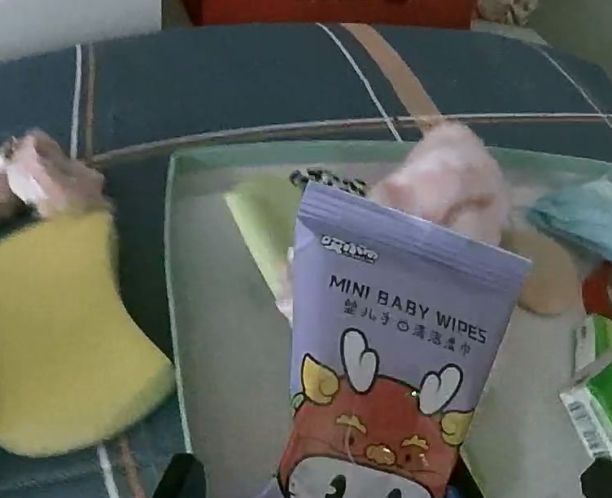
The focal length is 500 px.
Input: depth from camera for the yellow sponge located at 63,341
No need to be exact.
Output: 16 cm.
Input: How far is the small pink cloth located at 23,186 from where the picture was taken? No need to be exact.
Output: 20 cm.
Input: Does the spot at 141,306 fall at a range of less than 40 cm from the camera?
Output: Yep.
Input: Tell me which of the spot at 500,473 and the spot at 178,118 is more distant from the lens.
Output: The spot at 178,118.
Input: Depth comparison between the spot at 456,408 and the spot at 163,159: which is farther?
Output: The spot at 163,159.
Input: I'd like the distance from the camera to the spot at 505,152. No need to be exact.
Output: 28 cm.
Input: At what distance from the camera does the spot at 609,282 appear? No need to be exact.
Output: 26 cm.
